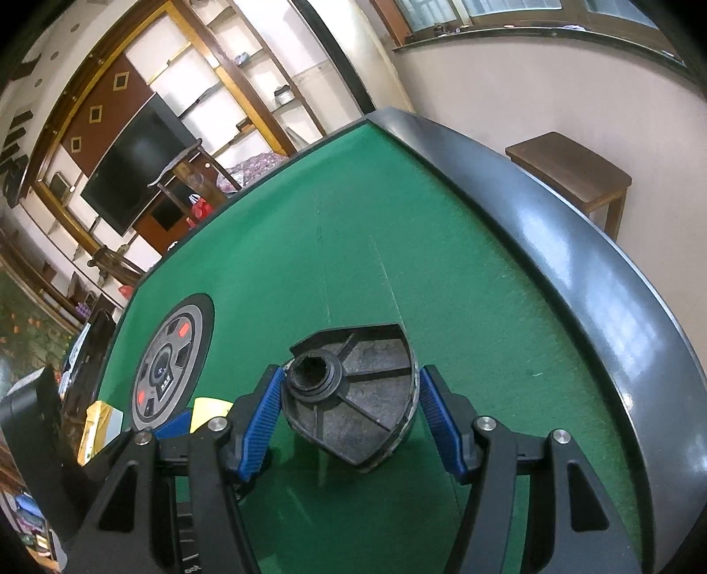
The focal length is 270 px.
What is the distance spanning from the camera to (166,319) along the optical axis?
35.7cm

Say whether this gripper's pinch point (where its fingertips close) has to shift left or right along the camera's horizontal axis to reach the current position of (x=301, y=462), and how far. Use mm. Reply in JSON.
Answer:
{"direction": "left", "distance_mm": 30}

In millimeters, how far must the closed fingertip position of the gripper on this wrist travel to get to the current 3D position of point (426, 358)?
40

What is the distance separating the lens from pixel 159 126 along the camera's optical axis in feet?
4.377

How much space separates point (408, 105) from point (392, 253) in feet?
5.807

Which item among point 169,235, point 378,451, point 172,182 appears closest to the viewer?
point 378,451

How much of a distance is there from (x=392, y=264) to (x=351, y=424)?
4.99 inches

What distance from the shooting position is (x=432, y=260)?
17.8cm

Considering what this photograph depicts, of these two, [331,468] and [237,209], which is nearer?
[331,468]

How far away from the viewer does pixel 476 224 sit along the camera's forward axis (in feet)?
0.577

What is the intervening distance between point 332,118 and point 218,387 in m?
2.102

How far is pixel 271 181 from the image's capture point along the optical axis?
489mm

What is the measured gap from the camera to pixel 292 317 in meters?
0.213

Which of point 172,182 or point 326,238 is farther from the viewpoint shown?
point 172,182

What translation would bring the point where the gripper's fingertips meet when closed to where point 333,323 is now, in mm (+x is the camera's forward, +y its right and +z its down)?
(58, -14, -19)

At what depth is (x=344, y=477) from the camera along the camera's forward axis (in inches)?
4.64

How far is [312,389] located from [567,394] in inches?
4.50

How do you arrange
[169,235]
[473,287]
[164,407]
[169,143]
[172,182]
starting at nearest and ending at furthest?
[473,287], [164,407], [169,143], [172,182], [169,235]

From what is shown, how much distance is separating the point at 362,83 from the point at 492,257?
5.599 feet

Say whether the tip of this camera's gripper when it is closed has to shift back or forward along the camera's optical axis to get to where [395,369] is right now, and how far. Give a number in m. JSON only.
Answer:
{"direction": "back", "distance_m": 0.029}

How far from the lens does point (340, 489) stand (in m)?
0.114

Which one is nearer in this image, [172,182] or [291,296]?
[291,296]

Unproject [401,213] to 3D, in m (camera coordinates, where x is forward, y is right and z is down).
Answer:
(0.226, 0.043, -0.073)

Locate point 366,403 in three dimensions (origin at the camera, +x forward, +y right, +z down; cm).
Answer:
(9.7, 0.6, 4.0)

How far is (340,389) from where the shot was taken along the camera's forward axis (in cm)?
9.8

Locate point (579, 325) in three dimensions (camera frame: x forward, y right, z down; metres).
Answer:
(0.098, 0.111, 0.013)

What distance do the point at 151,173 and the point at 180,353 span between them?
220.6cm
